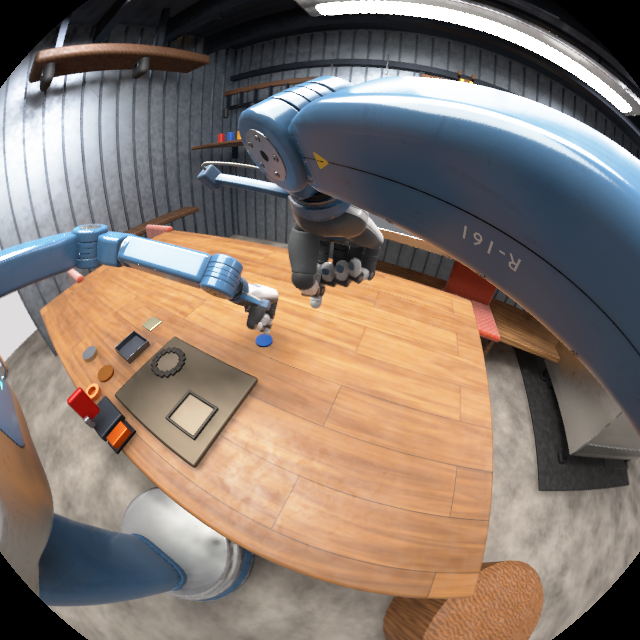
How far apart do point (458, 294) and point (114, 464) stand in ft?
9.104

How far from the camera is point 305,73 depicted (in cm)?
180.6

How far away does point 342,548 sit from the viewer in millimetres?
316

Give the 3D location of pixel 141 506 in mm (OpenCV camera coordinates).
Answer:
(-750, 784, 575)

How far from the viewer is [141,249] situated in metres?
0.431

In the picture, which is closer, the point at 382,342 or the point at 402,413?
the point at 402,413

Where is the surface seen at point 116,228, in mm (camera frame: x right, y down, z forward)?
(-2137, -961, 1724)

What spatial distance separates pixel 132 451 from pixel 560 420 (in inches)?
111.18

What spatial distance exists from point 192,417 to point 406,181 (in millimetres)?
622

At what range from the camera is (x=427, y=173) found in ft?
0.217

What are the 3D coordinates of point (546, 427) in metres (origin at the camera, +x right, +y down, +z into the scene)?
(1.889, 0.897, 1.193)

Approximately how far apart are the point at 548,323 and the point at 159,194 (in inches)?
125.10

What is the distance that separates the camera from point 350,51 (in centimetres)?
146.9

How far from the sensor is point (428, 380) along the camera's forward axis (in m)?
0.675

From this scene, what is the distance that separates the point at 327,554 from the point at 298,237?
0.561m

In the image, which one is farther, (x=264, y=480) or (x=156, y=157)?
(x=156, y=157)

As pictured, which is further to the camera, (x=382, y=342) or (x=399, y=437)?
(x=382, y=342)

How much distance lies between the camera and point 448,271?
272.2 cm

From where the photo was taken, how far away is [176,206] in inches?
94.05

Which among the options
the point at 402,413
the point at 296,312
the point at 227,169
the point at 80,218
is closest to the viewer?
the point at 402,413

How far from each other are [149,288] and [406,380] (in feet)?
3.864

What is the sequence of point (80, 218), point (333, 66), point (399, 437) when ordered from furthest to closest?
point (333, 66)
point (80, 218)
point (399, 437)

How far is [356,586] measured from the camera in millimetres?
245
